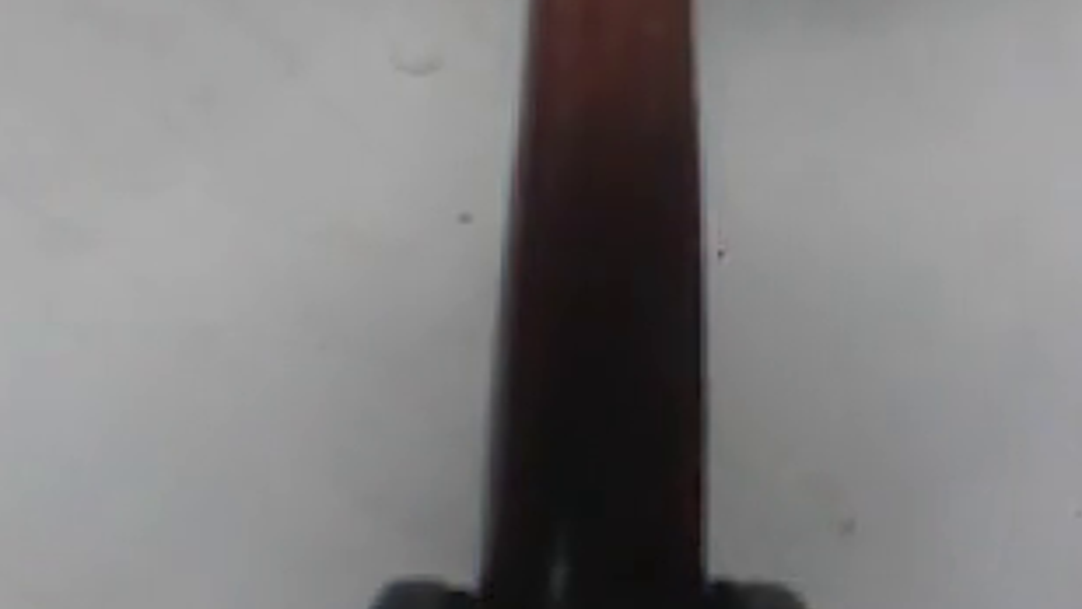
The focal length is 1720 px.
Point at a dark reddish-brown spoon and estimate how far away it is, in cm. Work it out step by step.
Location: (600, 148)
Edge pixels: (513, 191), (699, 195)
Span in pixels = √((699 - 513)² + (195 - 191)²) = 186 px
Real span ≈ 1.2 cm
Depth = focal length × real span / span in pixels = 1720 × 1.2 / 186 = 11.1 cm
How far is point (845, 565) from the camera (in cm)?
27.0
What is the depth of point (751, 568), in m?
0.260
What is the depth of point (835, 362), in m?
0.241
